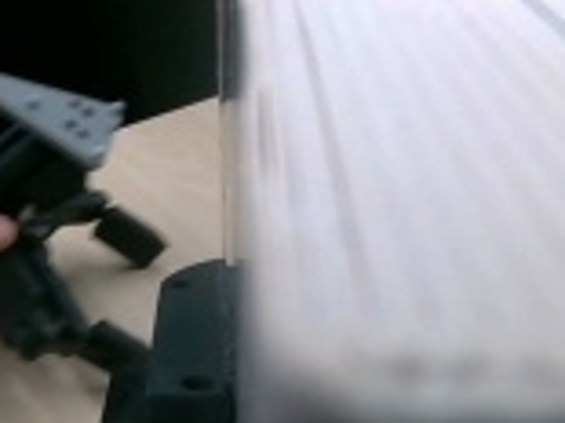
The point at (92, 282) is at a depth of 0.471 metres.
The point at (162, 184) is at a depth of 0.567 metres.
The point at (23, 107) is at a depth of 0.353 metres.
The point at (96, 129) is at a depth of 0.372 metres.
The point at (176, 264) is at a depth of 0.486 metres.
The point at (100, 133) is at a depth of 0.373 metres.
